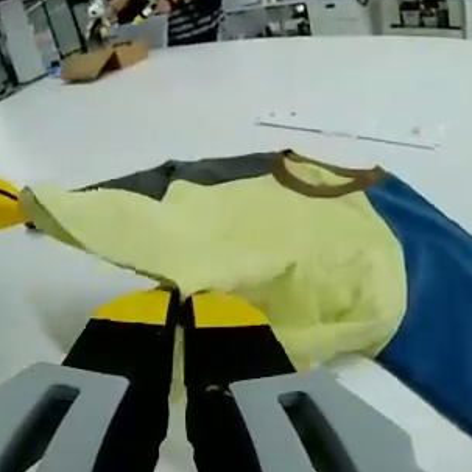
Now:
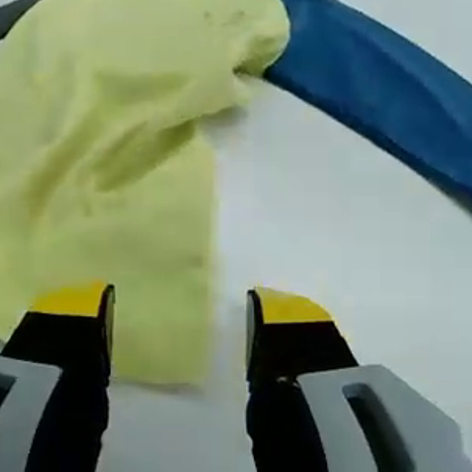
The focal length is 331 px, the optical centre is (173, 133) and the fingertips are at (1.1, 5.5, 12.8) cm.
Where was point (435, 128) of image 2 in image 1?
out of view
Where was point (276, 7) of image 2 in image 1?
[395, 250]
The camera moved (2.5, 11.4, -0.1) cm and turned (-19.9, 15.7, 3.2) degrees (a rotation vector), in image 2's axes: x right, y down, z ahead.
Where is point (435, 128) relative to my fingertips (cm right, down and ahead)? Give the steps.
In image 1: out of view, so can't triangulate
Depth by eye ≈ 15.3 cm
Right of the camera ≈ 15.7 cm
Down from the camera ≈ -0.3 cm
Offset = (right, down, depth) − fingertips = (15.7, -0.3, 15.3) − (1.1, 5.5, 12.8) = (14.6, -5.8, 2.5) cm
Between the fingers? no
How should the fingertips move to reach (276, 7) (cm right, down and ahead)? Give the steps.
In image 1: (395, 250)
Lens distortion: too large to triangulate
Depth by eye ≈ 24.7 cm
Right of the camera ≈ 8.4 cm
Down from the camera ≈ -10.4 cm
Offset = (right, down, depth) − fingertips = (8.4, -10.4, 24.7) − (1.1, 5.5, 12.8) = (7.3, -15.9, 11.9) cm
Between the fingers? no
